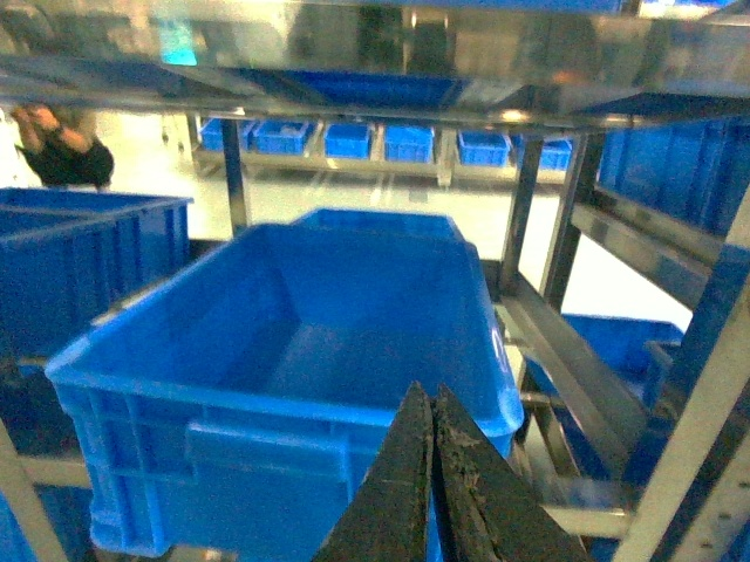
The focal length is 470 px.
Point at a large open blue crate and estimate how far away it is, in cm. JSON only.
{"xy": [293, 340], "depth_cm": 70.6}
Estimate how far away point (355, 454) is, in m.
0.304
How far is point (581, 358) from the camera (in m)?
0.719
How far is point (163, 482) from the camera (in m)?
0.344
